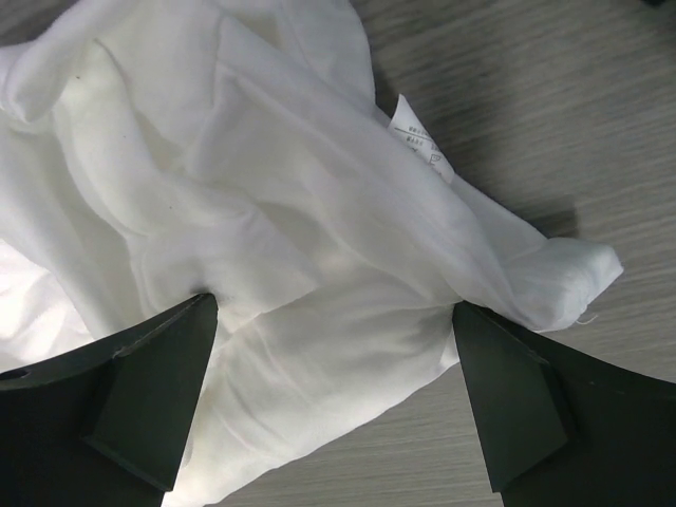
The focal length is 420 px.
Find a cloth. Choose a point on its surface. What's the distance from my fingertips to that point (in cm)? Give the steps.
Where the fingertips would meet: at (331, 303), depth ≈ 14.9 cm
Cloth: at (195, 145), depth ≈ 12.8 cm
Forward = object depth - fingertip depth = 12.8 - 14.9 = -2.1 cm
Right of the fingertips ≈ -4.2 cm
Down from the fingertips ≈ -5.2 cm
Distance = √(forward² + right² + down²) = √((-2.1)² + (-4.2)² + (-5.2)²) = 7.0 cm
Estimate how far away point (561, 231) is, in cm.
13.3
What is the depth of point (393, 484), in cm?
21.4
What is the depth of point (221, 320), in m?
0.154
